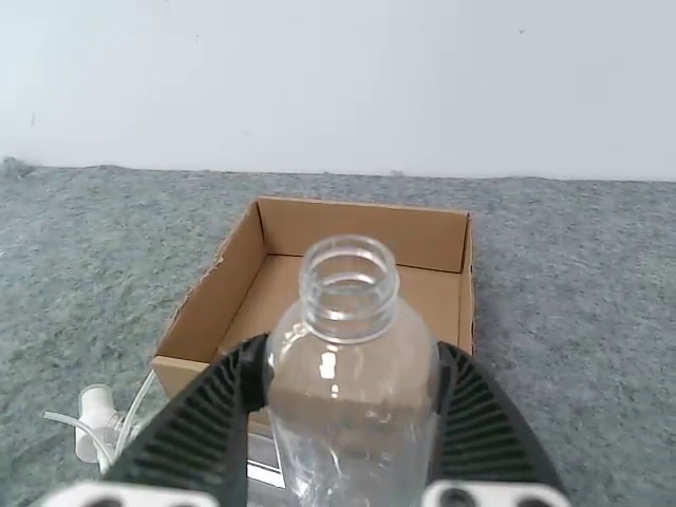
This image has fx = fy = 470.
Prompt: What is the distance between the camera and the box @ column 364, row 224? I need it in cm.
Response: About 34.5 centimeters.

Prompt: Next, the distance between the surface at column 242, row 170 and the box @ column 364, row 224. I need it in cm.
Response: Around 20.7 centimeters.

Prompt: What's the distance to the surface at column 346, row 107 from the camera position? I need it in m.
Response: Depth: 0.443 meters.

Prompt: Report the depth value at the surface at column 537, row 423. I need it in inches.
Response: Close to 10.5 inches.

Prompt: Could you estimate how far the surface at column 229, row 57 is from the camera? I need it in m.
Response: 0.426 meters.

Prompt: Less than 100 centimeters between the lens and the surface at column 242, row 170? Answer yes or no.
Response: Yes

